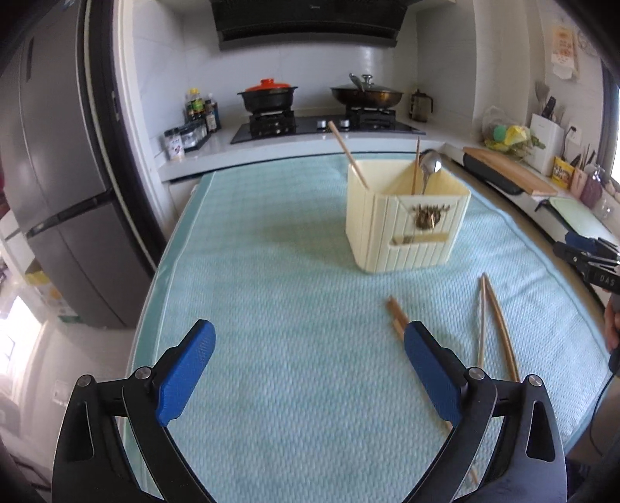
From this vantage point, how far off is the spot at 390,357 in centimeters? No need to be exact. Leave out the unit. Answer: 24
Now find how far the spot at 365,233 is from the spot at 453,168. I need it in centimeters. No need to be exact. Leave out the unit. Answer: 64
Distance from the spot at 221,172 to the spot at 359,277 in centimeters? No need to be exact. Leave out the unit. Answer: 57
